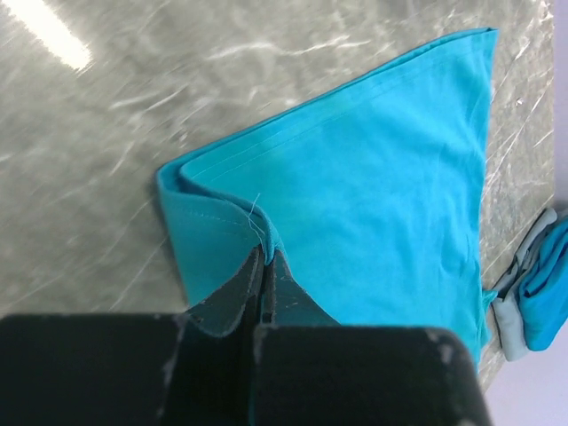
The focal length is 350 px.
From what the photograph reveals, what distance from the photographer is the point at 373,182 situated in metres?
0.305

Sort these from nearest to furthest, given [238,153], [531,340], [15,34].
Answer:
[15,34]
[238,153]
[531,340]

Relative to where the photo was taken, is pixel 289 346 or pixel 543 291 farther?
pixel 543 291

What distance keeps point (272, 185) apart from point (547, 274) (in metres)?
0.522

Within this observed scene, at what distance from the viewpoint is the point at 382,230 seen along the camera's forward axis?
334 mm

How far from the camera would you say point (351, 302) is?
0.339 meters

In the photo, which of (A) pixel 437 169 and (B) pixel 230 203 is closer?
(B) pixel 230 203

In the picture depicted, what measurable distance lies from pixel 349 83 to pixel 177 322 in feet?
0.825

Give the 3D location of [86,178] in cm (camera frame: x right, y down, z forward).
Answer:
(-9.8, -1.8, 17.3)

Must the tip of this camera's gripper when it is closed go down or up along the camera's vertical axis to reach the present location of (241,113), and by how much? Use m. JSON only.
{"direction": "up", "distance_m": 0.080}

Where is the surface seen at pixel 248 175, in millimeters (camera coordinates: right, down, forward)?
(-22, -26, 230)

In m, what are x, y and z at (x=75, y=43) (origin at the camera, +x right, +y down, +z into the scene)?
(-0.093, -0.077, 0.154)

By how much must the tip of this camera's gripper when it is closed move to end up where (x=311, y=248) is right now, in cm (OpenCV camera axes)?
(3.0, 1.0, 13.5)

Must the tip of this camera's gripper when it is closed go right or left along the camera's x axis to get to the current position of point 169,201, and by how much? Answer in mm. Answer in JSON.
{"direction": "left", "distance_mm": 56}

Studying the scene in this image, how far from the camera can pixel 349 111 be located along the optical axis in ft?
0.865

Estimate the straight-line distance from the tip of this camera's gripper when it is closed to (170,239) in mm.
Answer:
85

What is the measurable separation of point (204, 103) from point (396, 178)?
199mm

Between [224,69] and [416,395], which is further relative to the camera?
[224,69]

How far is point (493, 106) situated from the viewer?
15.43 inches

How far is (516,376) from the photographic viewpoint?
756 mm

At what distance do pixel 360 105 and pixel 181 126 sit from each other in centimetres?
14.3

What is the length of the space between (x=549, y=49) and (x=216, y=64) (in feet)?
1.508

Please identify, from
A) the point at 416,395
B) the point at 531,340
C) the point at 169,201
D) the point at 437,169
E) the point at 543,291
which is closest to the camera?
the point at 416,395

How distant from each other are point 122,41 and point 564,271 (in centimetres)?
65.2

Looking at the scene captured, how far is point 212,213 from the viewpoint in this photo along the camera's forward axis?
0.616ft

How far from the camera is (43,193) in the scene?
0.538 ft

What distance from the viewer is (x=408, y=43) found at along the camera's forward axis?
0.918 feet
